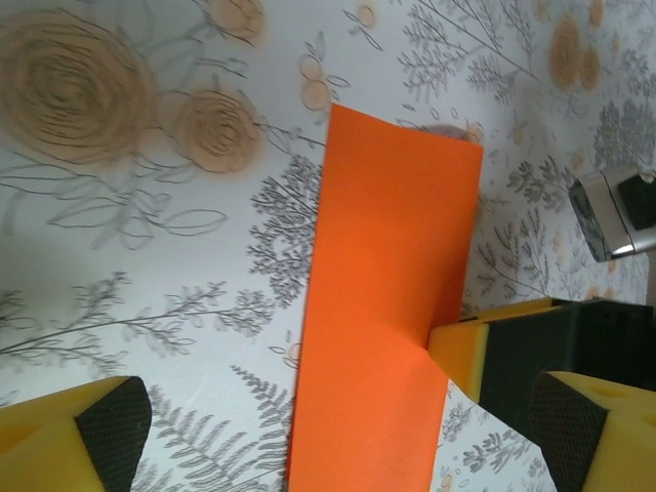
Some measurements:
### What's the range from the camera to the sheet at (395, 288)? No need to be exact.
Depth: 19 centimetres.

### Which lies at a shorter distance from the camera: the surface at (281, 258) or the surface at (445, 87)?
It's the surface at (281, 258).

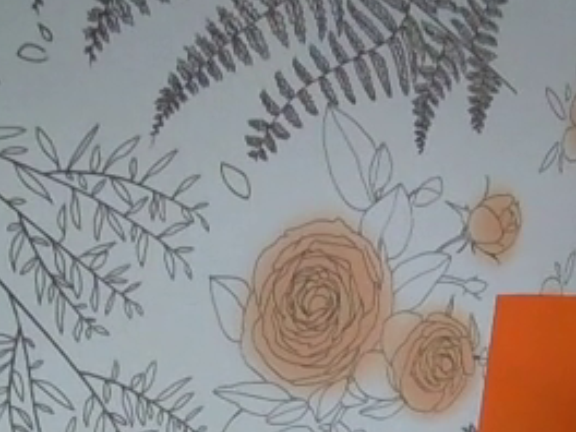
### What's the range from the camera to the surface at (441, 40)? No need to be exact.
Depth: 21 centimetres.

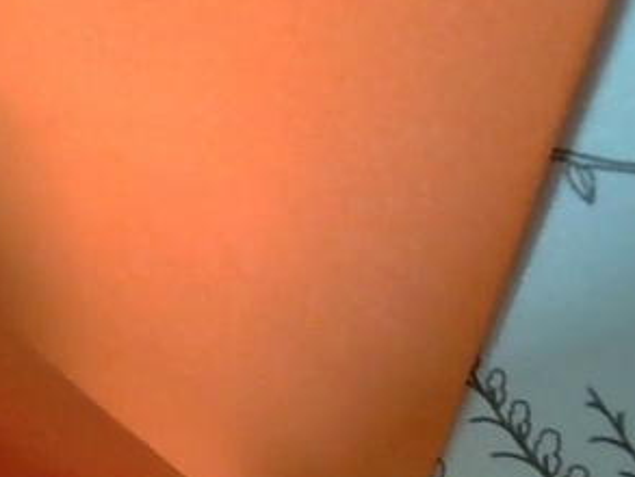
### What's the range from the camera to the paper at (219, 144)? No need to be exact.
Depth: 8 centimetres.

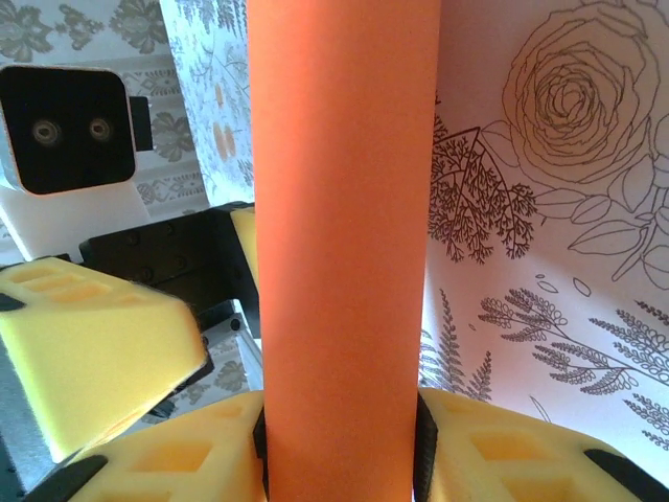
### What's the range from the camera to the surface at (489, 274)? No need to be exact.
Depth: 13 centimetres.

